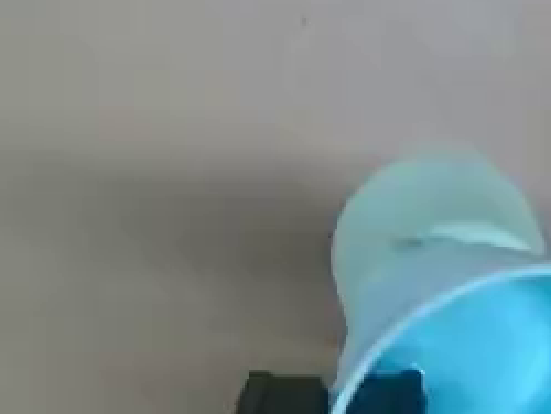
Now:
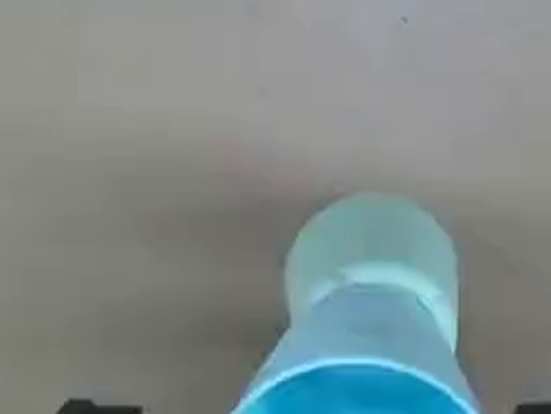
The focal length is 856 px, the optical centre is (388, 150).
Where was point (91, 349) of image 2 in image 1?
[95, 339]
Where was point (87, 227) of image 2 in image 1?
[91, 191]
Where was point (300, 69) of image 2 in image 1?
out of view
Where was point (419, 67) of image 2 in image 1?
out of view
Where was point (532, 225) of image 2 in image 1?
out of view
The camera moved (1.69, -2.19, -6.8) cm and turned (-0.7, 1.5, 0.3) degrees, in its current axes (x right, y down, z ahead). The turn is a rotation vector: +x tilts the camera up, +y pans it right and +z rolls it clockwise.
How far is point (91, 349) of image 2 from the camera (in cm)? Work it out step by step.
In image 1: (95, 339)
Lens distortion: small
Without the rotation = (95, 339) rotated by (0.7, -1.5, -0.3) degrees = (72, 331)
Disparity in x = 72 - 91 = -19 px
Pixels from centre = 72 - 388 = -316 px
Depth = (focal length · move right - pixels from centre · move ahead) / disparity = (856 · 1.69 - (-316) · (-6.8)) / (-19) = (1446.64 - 2148.8) / (-19) = -702.16 / (-19) = 37.0 cm
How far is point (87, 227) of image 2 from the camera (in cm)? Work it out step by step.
In image 1: (91, 191)
Lens distortion: small
Without the rotation = (91, 191) rotated by (0.7, -1.5, -0.3) degrees = (66, 182)
Disparity in y = 182 - 227 = -45 px
Pixels from centre = 182 - 150 = 32 px
Depth = (focal length · move down - pixels from centre · move ahead) / disparity = (856 · (-2.19) - 32 · (-6.8)) / (-45) = (-1874.64 - (-217.6)) / (-45) = -1657.04 / (-45) = 36.8 cm
